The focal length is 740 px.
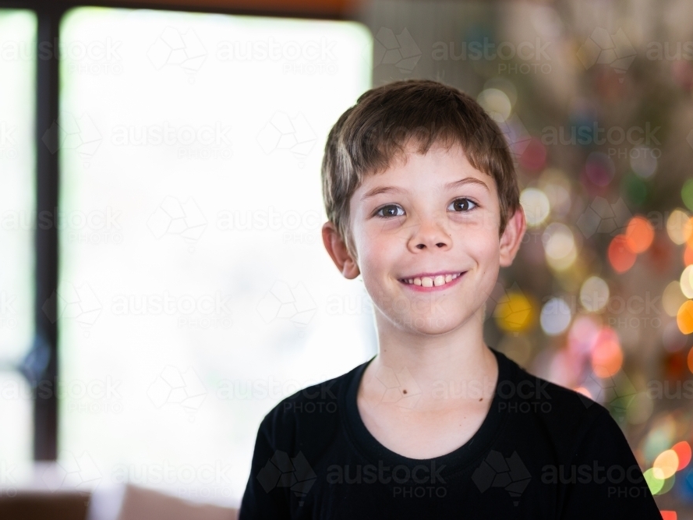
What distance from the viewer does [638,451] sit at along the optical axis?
8.01 feet

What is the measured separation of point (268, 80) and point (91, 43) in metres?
0.80

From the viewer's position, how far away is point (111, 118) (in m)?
3.30

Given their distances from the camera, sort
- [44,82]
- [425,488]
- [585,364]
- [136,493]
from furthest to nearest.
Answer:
1. [44,82]
2. [585,364]
3. [136,493]
4. [425,488]

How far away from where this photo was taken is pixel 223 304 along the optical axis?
3.44m

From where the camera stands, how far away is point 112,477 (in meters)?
3.06

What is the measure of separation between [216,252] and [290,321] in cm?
48

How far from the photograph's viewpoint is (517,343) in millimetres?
2780

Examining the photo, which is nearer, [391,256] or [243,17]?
[391,256]

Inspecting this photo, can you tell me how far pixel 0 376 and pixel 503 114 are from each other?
8.00 feet

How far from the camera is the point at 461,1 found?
3.13 metres

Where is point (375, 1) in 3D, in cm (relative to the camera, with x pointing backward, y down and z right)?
(-319, -112, 13)

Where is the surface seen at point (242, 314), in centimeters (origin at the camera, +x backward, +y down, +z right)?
(-343, 25, -48)

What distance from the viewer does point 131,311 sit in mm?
3349

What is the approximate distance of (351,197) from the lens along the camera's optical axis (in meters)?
1.16

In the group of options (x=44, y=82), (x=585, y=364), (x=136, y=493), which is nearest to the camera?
(x=136, y=493)

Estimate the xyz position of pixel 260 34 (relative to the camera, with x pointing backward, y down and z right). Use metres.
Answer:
(-3.38, -1.04, -0.39)

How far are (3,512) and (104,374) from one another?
107cm

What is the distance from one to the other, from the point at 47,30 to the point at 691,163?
2665mm

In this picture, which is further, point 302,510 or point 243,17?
point 243,17

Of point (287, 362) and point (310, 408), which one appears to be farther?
point (287, 362)

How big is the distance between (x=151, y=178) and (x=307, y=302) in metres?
0.92

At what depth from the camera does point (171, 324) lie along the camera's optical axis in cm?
340
